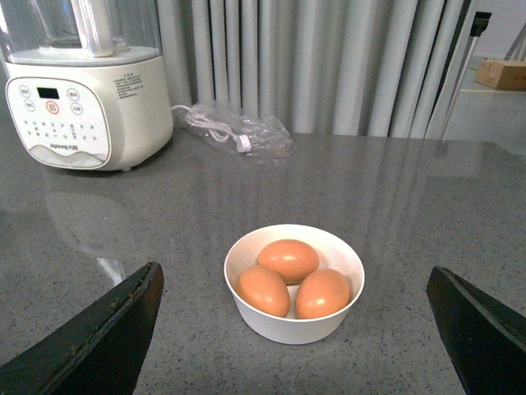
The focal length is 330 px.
Q1. In the approach direction, what's the distance between the fingertips and the white bowl located at (289, 329)? Measure in mm. Digits only.
A1. 88

Q2. In the wrist view, how should the gripper be shifted to sit in line with the white bowl located at (289, 329)? Measure in mm. Digits only. Positive means right and down.
A2. 11, 135

